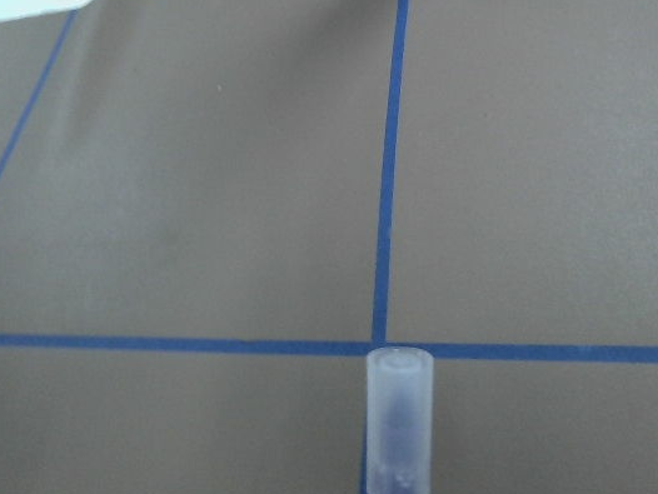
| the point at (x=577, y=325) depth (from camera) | 35.7 cm |
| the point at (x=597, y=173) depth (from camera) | 40.7 cm |
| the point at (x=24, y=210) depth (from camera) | 58.7 cm |
